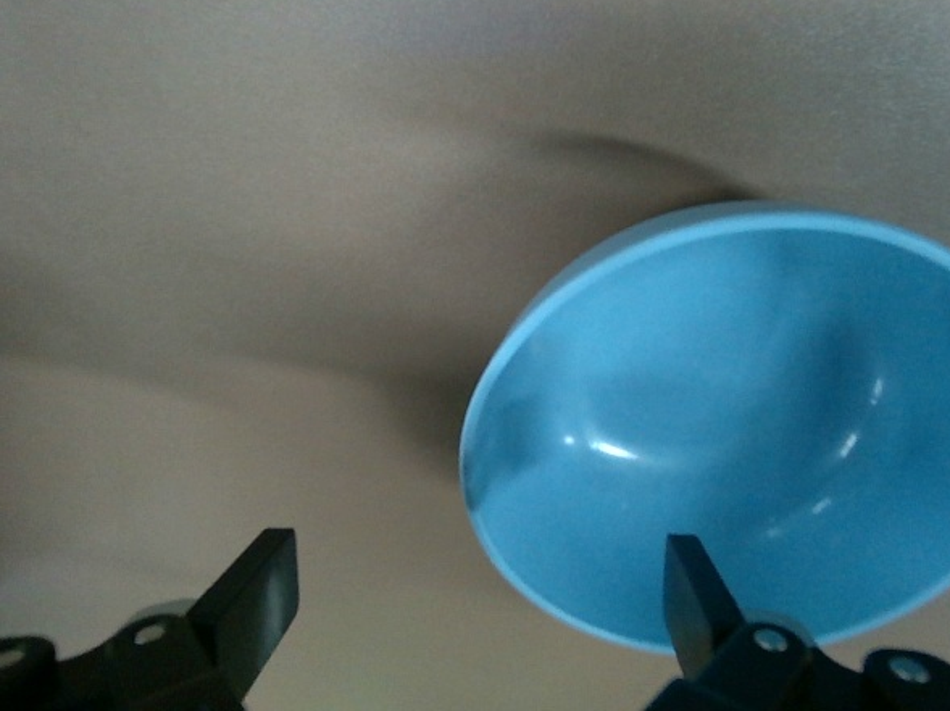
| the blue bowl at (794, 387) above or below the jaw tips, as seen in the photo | Above. |
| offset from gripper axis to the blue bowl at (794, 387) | Right 9 centimeters, up 4 centimeters. |
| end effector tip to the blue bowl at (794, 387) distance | 11 centimeters. |
